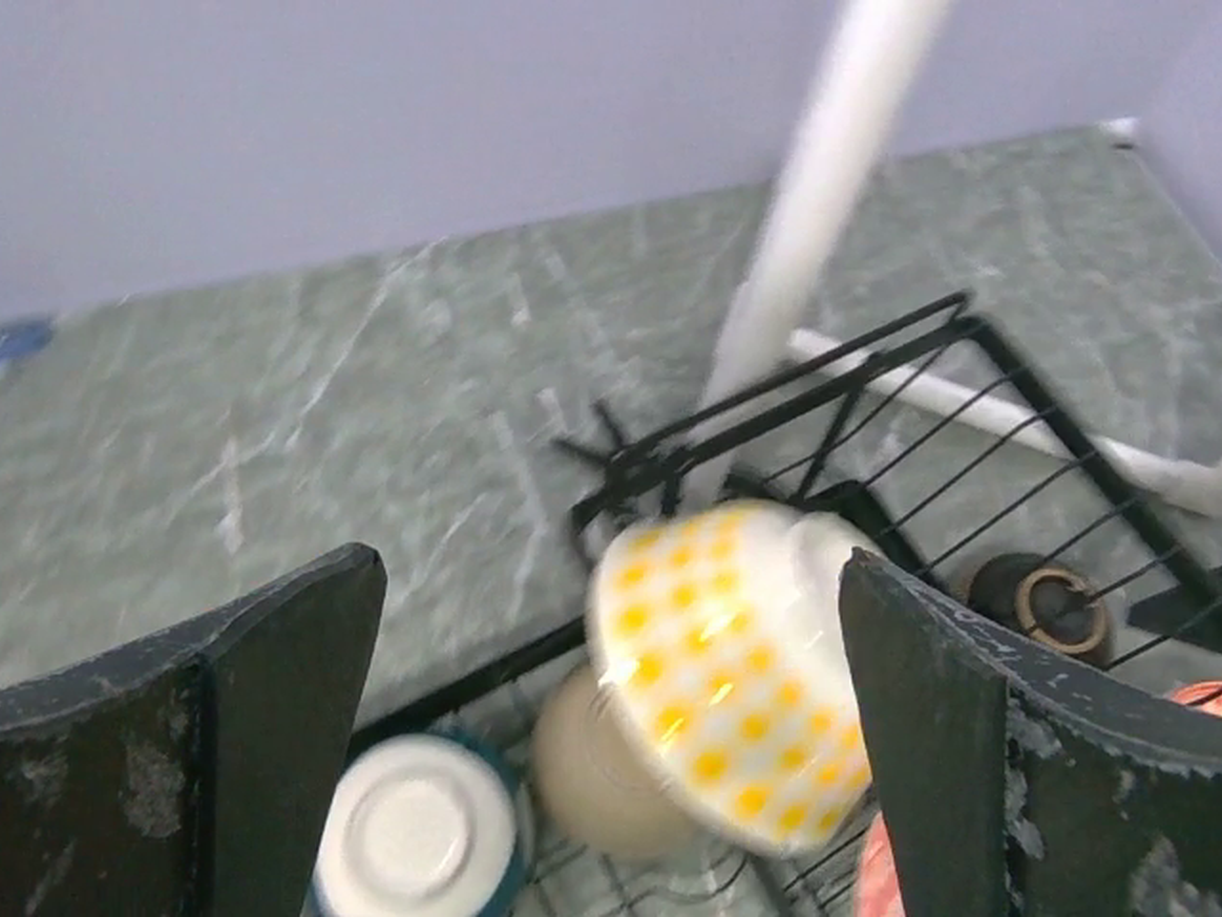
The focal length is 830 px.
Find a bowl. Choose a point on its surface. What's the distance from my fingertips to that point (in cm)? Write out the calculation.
Where the fingertips would meet: pixel (607, 560), depth ≈ 14.9 cm
Bowl: pixel (713, 597), depth ≈ 24.1 cm
Forward = object depth - fingertip depth = 24.1 - 14.9 = 9.2 cm
Right of the fingertips ≈ 2.7 cm
Down from the fingertips ≈ 2.1 cm
Straight-line distance = √(forward² + right² + down²) = √(9.2² + 2.7² + 2.1²) = 9.8 cm
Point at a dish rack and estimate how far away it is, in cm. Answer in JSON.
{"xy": [955, 497], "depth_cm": 59.7}
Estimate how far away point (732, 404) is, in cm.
29.3
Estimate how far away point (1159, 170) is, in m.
0.80
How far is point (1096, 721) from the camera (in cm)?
7.4
